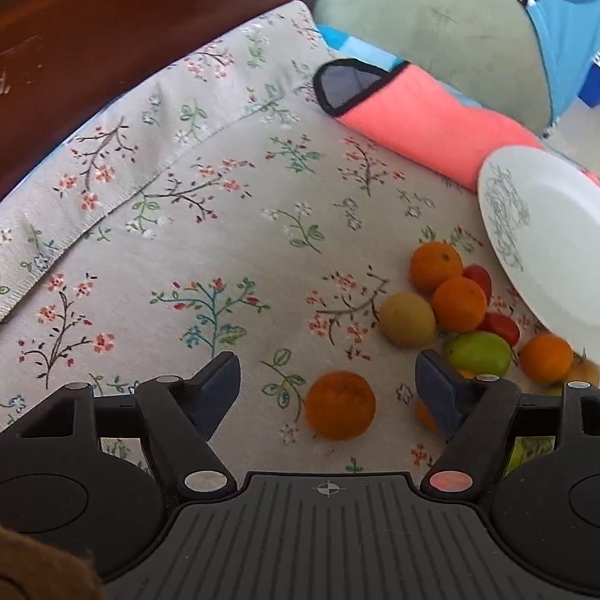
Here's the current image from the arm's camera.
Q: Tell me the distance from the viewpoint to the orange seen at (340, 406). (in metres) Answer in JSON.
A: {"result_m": 0.168}
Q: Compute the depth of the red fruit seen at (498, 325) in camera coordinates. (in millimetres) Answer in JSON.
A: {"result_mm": 225}
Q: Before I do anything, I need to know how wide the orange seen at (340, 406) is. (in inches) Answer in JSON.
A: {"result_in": 1.2}
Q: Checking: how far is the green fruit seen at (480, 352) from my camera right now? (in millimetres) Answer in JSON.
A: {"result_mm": 201}
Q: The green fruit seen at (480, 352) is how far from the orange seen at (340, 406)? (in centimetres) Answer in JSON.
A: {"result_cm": 8.1}
